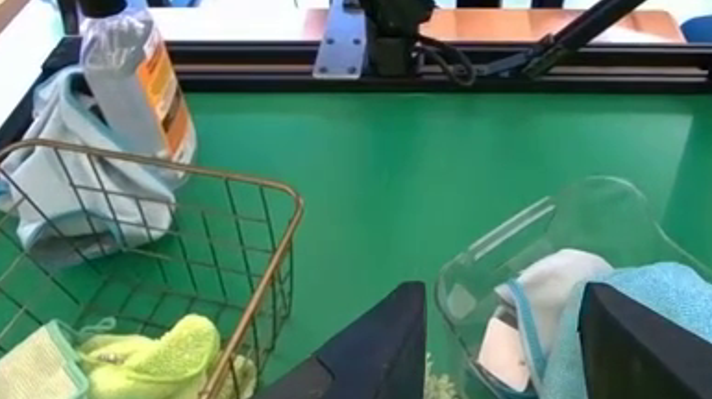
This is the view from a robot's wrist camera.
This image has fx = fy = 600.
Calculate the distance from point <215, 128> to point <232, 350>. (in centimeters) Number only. 36.1
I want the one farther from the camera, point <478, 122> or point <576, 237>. point <478, 122>
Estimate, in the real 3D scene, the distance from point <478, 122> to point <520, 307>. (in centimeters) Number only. 28.1
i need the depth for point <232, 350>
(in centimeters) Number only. 31.4
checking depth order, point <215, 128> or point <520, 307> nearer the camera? point <520, 307>
